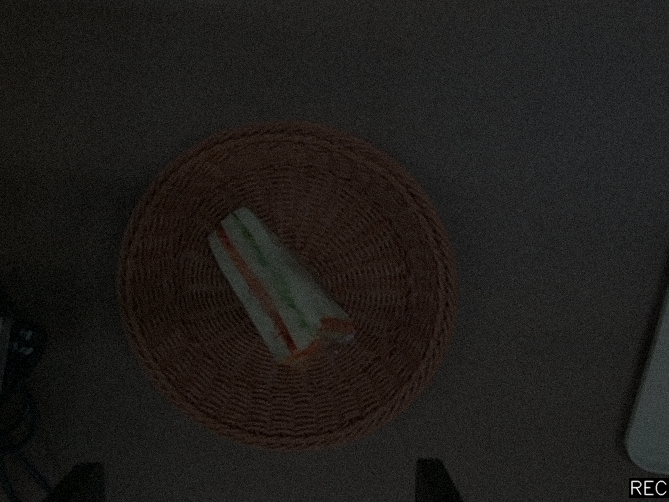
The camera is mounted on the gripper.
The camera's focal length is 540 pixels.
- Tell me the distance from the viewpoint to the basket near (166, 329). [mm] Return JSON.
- {"estimate_mm": 503}
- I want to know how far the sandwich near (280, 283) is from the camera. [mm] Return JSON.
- {"estimate_mm": 424}
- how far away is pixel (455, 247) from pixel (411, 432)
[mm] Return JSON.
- {"estimate_mm": 193}
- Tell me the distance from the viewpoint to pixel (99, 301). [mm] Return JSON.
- {"estimate_mm": 528}
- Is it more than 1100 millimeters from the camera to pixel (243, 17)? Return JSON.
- {"estimate": false}
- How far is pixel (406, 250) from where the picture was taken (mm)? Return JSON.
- {"estimate_mm": 496}
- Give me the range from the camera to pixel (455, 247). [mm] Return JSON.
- {"estimate_mm": 508}
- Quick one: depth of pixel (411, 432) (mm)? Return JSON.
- {"estimate_mm": 544}
